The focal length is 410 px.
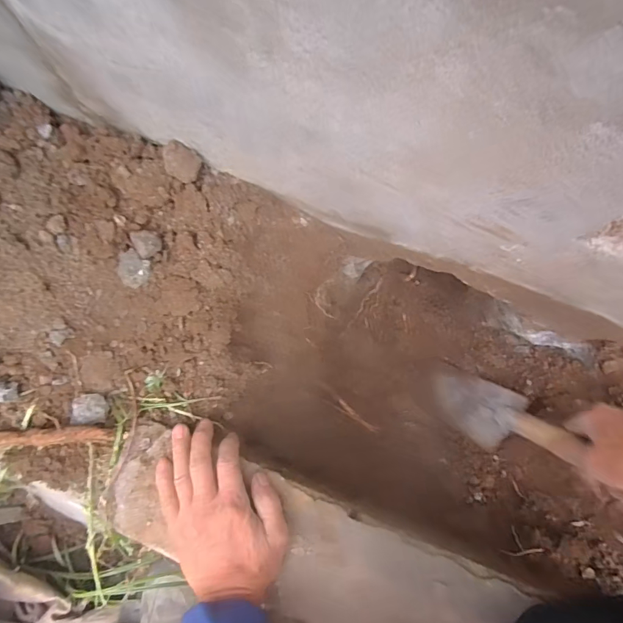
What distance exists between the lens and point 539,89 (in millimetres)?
203

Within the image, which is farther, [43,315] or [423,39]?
[43,315]

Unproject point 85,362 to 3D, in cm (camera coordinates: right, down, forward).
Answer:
(-24.1, 5.5, 42.4)

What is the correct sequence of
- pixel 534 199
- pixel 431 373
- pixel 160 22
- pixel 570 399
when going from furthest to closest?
pixel 431 373
pixel 570 399
pixel 534 199
pixel 160 22

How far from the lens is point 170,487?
378 millimetres

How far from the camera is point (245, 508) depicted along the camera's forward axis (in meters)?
0.359

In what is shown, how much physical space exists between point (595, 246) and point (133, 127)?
0.429 metres

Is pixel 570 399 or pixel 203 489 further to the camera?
pixel 570 399

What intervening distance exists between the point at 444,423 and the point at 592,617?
1.040 ft

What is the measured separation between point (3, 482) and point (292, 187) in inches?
17.58

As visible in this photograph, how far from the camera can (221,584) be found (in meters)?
0.344

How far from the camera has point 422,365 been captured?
65.4cm

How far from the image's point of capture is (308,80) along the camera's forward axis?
0.257m

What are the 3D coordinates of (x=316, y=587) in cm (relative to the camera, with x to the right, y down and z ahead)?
(0.4, 26.2, 37.7)

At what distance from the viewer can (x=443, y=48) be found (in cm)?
20.0

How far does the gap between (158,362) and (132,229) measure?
142mm

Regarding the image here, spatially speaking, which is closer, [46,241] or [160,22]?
[160,22]

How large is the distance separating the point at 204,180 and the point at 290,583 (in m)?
0.410

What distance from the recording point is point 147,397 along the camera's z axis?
1.405ft

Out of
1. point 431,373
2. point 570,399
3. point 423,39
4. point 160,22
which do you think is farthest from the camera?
point 431,373

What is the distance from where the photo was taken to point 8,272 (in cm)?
37.8

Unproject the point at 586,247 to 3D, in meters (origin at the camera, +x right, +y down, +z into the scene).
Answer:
(0.208, -0.047, 0.329)

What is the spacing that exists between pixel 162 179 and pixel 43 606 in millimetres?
505
